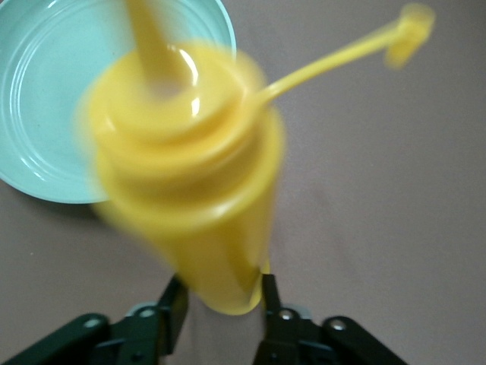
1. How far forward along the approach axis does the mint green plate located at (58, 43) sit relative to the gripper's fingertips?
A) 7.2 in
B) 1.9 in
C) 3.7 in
C)
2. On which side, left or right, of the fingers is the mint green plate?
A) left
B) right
A)
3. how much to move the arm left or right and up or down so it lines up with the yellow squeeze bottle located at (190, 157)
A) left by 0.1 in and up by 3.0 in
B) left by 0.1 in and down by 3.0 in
A)
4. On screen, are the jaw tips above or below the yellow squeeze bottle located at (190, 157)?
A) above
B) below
B)
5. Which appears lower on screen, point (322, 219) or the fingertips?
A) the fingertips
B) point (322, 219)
A)
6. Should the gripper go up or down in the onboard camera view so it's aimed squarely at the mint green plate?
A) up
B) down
A)
